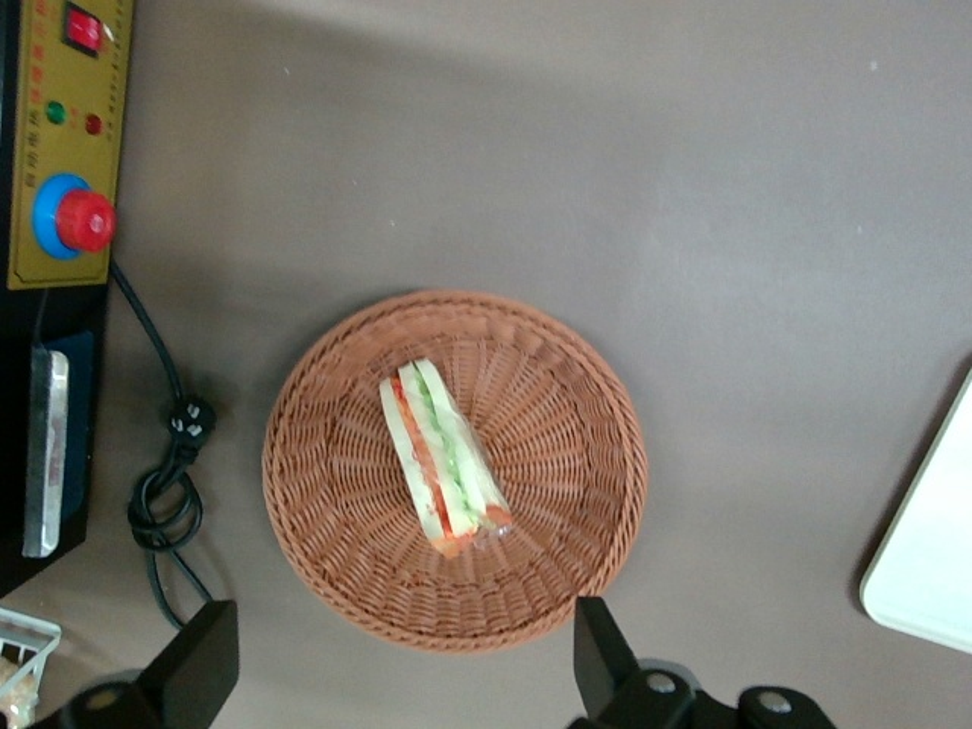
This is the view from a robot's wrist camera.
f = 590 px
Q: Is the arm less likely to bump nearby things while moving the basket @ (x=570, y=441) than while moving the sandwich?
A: No
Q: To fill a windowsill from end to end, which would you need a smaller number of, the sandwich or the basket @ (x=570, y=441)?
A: The basket
